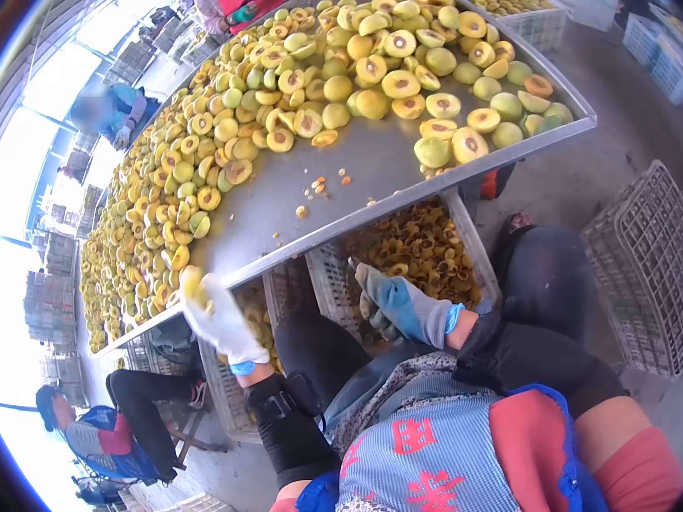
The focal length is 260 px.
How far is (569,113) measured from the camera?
0.273m

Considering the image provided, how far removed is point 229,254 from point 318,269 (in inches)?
8.11

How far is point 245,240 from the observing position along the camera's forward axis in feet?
1.741

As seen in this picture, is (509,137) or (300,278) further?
(300,278)

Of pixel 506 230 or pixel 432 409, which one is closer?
pixel 432 409

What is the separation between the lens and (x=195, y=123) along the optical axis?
0.553 metres

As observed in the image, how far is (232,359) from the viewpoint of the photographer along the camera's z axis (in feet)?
1.066

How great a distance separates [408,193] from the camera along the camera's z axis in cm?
34.7

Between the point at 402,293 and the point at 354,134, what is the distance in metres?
0.334

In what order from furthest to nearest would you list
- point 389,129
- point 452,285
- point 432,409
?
point 452,285 > point 389,129 > point 432,409

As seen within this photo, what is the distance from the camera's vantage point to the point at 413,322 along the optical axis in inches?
11.69

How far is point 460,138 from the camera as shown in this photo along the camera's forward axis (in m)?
0.334

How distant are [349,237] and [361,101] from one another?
0.423 meters

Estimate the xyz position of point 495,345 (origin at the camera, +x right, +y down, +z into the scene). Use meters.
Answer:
(0.166, 0.099, 0.239)

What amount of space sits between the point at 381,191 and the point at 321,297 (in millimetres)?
264

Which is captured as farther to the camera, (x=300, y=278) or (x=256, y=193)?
(x=300, y=278)

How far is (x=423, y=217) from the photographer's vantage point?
0.665 metres

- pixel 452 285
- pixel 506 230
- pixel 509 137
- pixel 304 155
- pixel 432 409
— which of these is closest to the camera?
pixel 432 409

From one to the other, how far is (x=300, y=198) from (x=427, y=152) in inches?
9.92

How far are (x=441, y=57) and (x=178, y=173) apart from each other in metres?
0.685

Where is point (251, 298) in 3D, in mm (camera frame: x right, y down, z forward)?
(-281, 131, 781)

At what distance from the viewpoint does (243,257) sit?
51.8cm

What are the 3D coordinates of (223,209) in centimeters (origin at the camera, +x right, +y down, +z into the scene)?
(-29.0, -11.1, 59.4)
